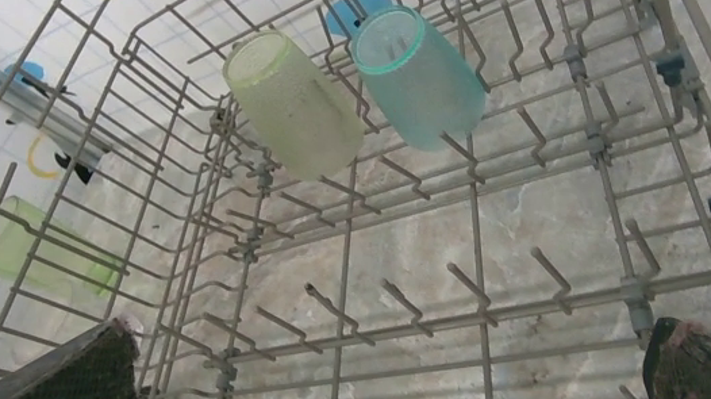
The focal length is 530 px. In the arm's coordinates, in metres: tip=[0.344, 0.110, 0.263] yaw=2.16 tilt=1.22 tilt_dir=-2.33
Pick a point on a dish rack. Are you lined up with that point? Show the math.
Dish rack: pixel (415, 314)
Going straight down, the gripper lands: below the picture
Offset right in the picture ~ -0.125 m
Offset up in the picture ~ 0.127 m
Picture right, in the arm's axes = (cos(yaw), sin(yaw)) = (cos(2.16), sin(2.16)) = (-0.556, 0.831)
Picture up, in the arm's axes = (-sin(yaw), cos(yaw)) = (-0.831, -0.556)
Move = offset right * picture right + offset up * picture up = -0.125 * (-0.556, 0.831) + 0.127 * (-0.831, -0.556) = (-0.036, -0.174) m
Goal = tip + move = (0.344, 0.110) + (-0.036, -0.174) = (0.308, -0.064) m
Length of the move = sqrt((-0.036)**2 + (-0.174)**2) = 0.178 m
Lined up (within 0.02 m)? 0.178 >= 0.02, so no
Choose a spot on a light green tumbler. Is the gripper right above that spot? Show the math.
Light green tumbler: pixel (304, 118)
Going straight down, the gripper lands: below the picture
Offset right in the picture ~ -0.155 m
Offset up in the picture ~ 0.250 m
Picture right, in the arm's axes = (cos(yaw), sin(yaw)) = (cos(2.16), sin(2.16)) = (-0.556, 0.831)
Picture up, in the arm's axes = (-sin(yaw), cos(yaw)) = (-0.831, -0.556)
Move = offset right * picture right + offset up * picture up = -0.155 * (-0.556, 0.831) + 0.250 * (-0.831, -0.556) = (-0.122, -0.268) m
Goal = tip + move = (0.344, 0.110) + (-0.122, -0.268) = (0.222, -0.158) m
Length of the move = sqrt((-0.122)**2 + (-0.268)**2) = 0.294 m
Lined up (within 0.02 m)? 0.294 >= 0.02, so no
